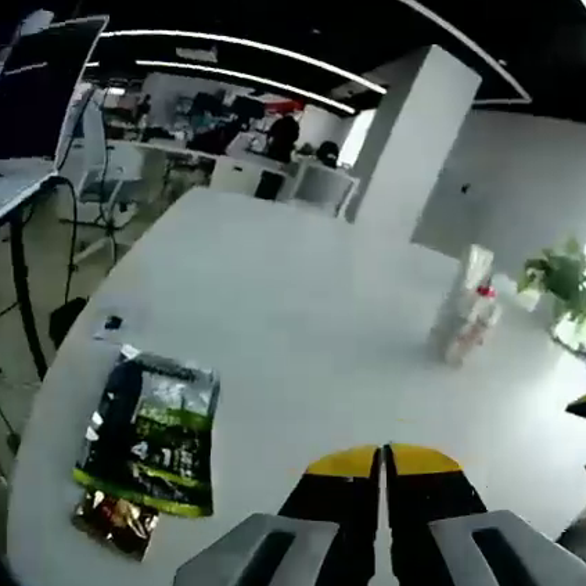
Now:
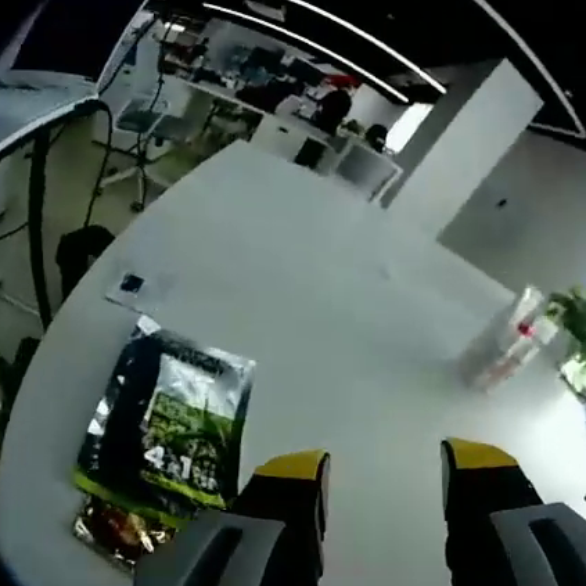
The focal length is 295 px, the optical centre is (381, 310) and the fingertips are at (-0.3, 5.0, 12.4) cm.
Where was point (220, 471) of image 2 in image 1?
[195, 457]
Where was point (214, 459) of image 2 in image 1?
[189, 448]
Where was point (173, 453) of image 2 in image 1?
[156, 446]
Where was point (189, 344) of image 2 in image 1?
[165, 361]
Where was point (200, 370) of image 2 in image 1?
[176, 379]
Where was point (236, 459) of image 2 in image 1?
[208, 446]
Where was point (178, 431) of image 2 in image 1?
[159, 429]
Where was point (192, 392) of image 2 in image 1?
[170, 397]
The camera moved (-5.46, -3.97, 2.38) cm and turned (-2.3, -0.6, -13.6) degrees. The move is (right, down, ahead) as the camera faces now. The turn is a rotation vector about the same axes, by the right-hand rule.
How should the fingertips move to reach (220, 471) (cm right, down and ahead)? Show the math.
In image 1: (195, 457)
Lens distortion: too large to triangulate
Depth by eye ≈ 15.8 cm
Right of the camera ≈ -11.0 cm
Down from the camera ≈ 11.1 cm
From the fingertips = (right, down, depth) - fingertips = (-11.0, 11.1, 15.8) - (-0.3, 5.0, 12.4) = (-10.7, 6.1, 3.4) cm
Between the fingers? no
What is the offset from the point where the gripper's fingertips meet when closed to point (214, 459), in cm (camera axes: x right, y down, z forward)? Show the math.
In image 1: (189, 448)
Lens distortion: too large to triangulate
Depth by eye ≈ 16.2 cm
Right of the camera ≈ -11.7 cm
Down from the camera ≈ 10.4 cm
From the fingertips = (right, down, depth) - fingertips = (-11.7, 10.4, 16.2) - (-0.3, 5.0, 12.4) = (-11.4, 5.4, 3.8) cm
Between the fingers? no
